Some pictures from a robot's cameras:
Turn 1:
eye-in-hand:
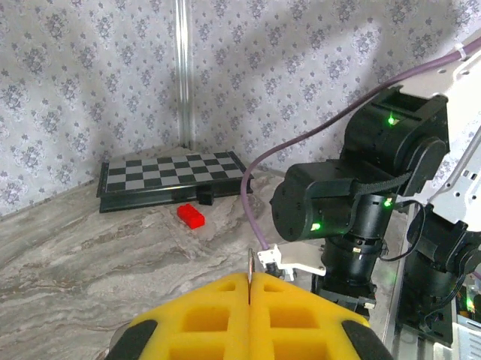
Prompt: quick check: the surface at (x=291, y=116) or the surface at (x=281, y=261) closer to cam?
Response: It's the surface at (x=281, y=261).

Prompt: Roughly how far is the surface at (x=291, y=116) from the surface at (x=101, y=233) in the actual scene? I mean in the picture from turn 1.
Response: Roughly 22.3 inches.

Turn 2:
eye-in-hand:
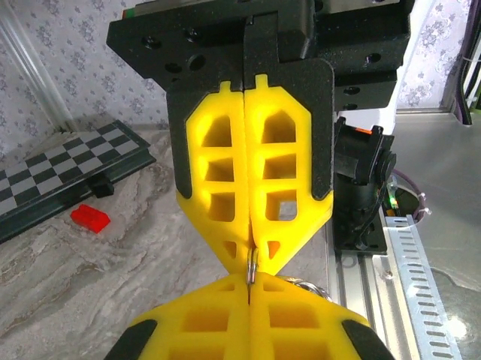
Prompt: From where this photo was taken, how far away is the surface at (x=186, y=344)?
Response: 2.3 inches from the camera.

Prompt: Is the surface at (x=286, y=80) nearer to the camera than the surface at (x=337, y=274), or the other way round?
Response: The surface at (x=286, y=80) is nearer the lens.

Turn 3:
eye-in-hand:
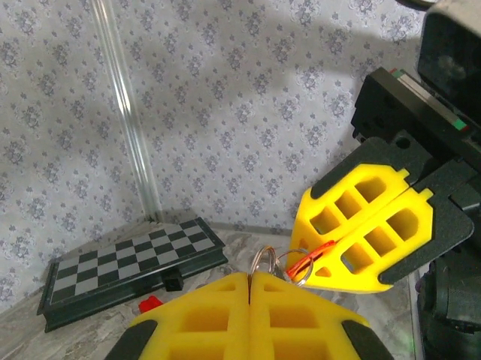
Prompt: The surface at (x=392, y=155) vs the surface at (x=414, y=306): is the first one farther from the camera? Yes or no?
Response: No

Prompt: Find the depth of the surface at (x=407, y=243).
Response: 4.4 inches.

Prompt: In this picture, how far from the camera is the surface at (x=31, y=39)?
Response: 25.6 inches, roughly.

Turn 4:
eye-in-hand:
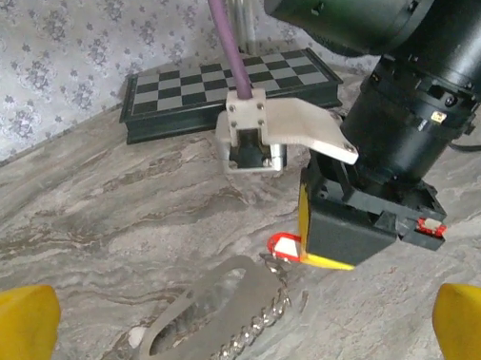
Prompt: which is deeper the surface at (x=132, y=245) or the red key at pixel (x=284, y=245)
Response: My answer is the surface at (x=132, y=245).

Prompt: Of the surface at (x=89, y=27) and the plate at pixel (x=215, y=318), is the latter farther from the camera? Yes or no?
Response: No

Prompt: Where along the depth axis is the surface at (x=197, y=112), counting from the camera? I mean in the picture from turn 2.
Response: That's 3.7 inches.

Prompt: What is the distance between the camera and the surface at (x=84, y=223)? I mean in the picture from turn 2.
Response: Looks like 19.7 inches.

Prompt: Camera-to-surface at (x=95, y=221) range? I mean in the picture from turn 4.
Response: Looks like 17.9 inches.

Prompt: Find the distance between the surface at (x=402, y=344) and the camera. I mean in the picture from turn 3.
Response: About 15.8 inches.

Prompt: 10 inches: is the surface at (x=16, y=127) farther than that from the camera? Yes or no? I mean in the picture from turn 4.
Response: Yes

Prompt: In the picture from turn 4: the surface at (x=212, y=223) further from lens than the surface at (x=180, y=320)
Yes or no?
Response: Yes

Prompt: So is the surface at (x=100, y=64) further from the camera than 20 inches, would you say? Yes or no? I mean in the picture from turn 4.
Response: Yes

